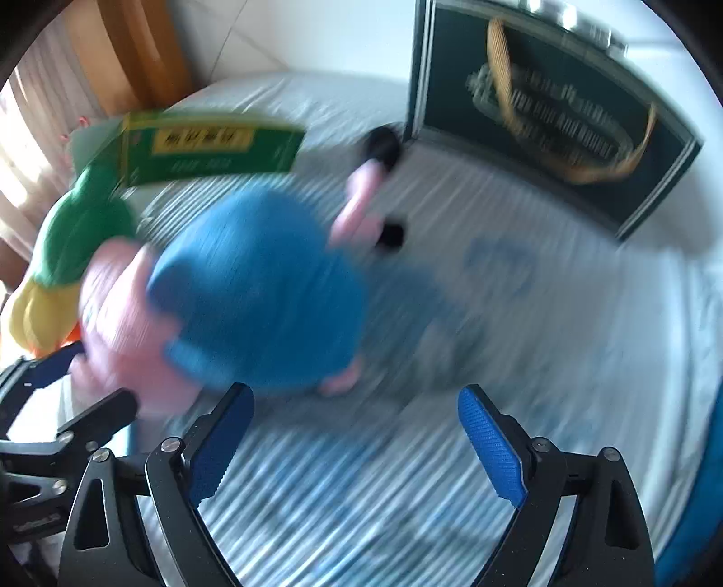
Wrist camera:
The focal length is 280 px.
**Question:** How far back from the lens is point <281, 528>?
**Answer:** 13.0 cm.

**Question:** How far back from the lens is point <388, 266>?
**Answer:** 19.8 cm.

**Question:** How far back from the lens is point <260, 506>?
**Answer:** 13.6 cm.

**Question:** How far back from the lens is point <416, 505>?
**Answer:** 13.5 cm.

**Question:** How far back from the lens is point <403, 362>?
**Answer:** 17.1 cm.

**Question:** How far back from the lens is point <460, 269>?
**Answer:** 19.5 cm.

